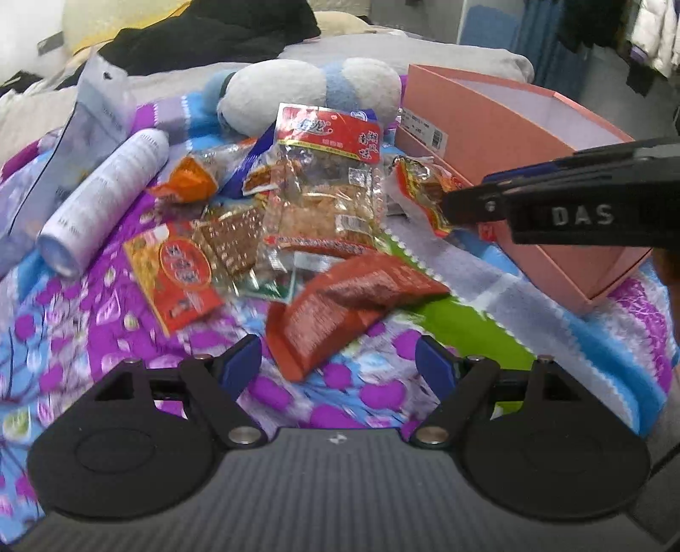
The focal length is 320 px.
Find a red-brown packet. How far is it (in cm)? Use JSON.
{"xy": [336, 307], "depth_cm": 18.4}
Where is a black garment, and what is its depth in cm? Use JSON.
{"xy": [251, 31], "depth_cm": 58.8}
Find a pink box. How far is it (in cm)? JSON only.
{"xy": [497, 123], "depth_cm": 22.9}
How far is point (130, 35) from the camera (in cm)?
42.1
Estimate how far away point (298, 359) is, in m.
0.167
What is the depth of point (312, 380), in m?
0.167
